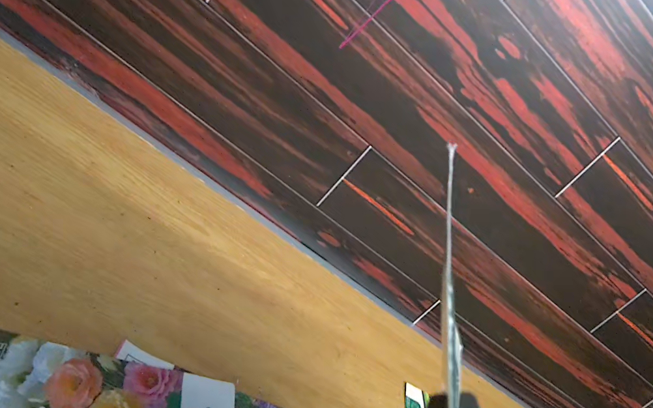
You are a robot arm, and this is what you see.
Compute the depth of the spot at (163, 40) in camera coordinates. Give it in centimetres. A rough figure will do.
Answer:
53 centimetres.
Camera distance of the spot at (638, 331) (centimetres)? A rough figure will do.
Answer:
63 centimetres.
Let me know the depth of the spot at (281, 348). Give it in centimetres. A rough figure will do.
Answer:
48 centimetres.
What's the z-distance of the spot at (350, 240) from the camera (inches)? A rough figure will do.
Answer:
24 inches.
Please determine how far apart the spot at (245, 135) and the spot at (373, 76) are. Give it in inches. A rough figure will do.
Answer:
7 inches.
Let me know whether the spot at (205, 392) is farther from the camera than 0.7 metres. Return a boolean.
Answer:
False
